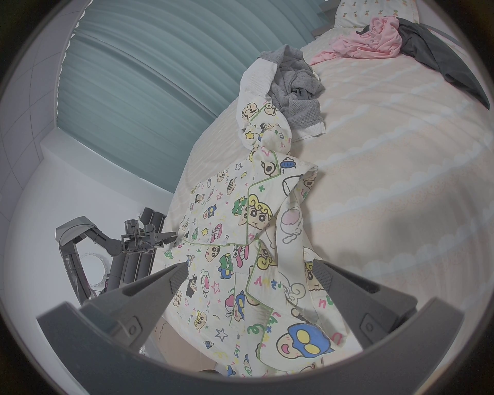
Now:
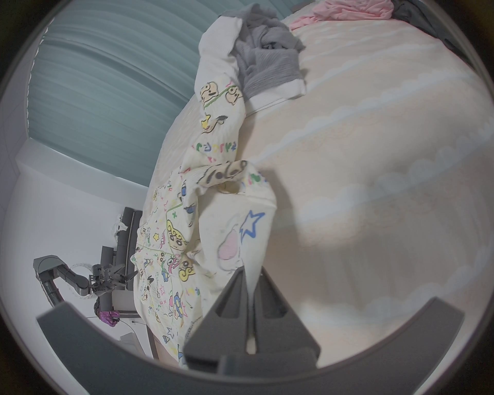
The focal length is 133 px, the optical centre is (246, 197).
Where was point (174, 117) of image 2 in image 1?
[201, 130]
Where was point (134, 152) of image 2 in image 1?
[161, 157]
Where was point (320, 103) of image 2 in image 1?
[334, 143]
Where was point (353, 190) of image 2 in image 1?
[349, 201]
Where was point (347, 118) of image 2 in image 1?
[350, 156]
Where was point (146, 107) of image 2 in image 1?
[176, 118]
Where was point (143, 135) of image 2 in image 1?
[171, 143]
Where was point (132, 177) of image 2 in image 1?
[156, 180]
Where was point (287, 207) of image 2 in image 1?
[309, 211]
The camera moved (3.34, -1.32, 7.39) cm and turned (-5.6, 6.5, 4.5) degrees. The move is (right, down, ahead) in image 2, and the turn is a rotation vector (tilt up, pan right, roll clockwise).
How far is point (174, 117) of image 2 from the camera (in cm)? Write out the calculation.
Match in image 1: (201, 130)
Lens distortion: too large to triangulate
Depth by eye ≈ 120.2 cm
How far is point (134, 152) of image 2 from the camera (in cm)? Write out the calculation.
Match in image 1: (161, 157)
Lens distortion: too large to triangulate
Depth by eye ≈ 140.2 cm
